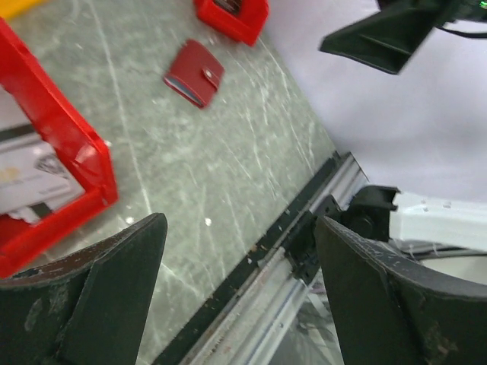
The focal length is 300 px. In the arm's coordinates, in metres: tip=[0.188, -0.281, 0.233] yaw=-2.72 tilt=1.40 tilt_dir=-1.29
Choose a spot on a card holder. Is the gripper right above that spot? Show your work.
Card holder: pixel (195, 74)
Going straight down, the gripper lands at: (106, 279)
Gap right in the image ≈ 0.056 m
Gap up in the image ≈ 0.303 m
Image right, in the arm's axes = (cos(yaw), sin(yaw)) = (cos(-2.72), sin(-2.72)) = (-0.912, -0.409)
Image up, in the arm's axes = (-sin(yaw), cos(yaw)) = (0.409, -0.912)
Move = gap right × image right + gap up × image up = 0.056 × (-0.912, -0.409) + 0.303 × (0.409, -0.912) = (0.073, -0.299) m
Target = tip + move = (0.188, -0.281) + (0.073, -0.299) = (0.261, -0.580) m
Distance to move = √(0.073² + (-0.299)²) = 0.308 m
Lined up (within 0.02 m)? 0.308 ≥ 0.02, so no
